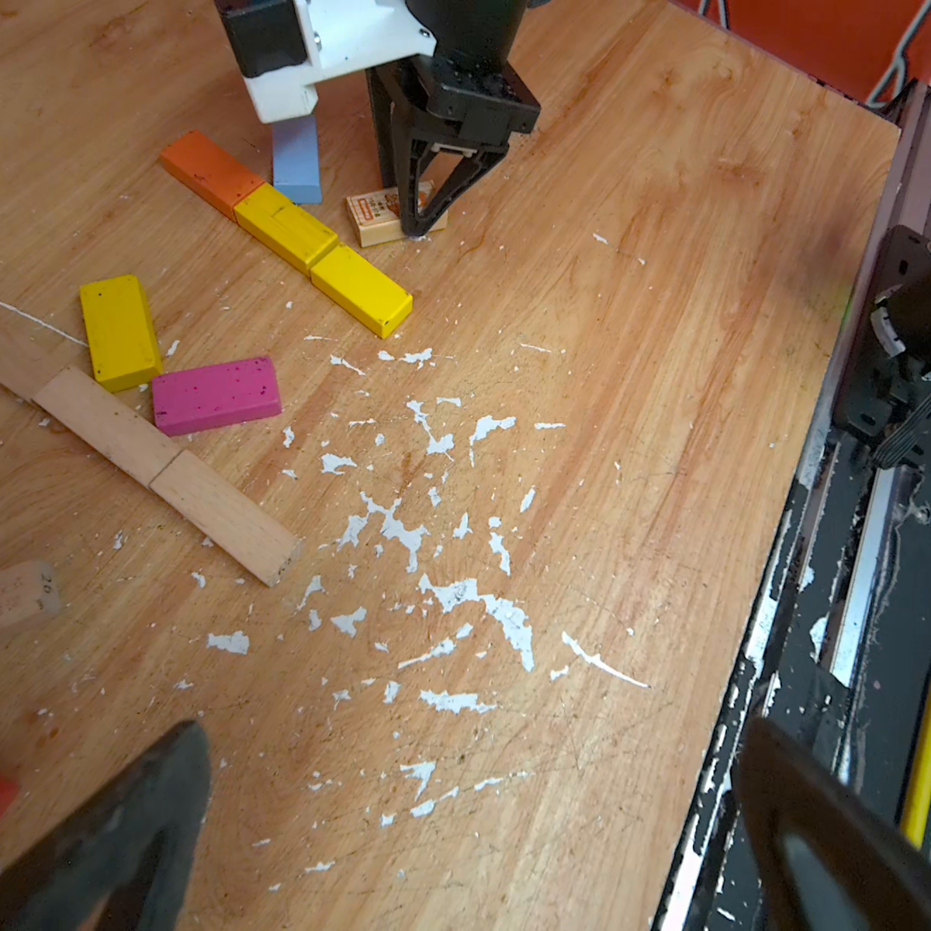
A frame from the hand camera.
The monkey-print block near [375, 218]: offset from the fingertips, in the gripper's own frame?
Left: 63 millimetres, up: 61 millimetres, forward: 305 millimetres.
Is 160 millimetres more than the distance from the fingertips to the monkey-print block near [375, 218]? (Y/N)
N.
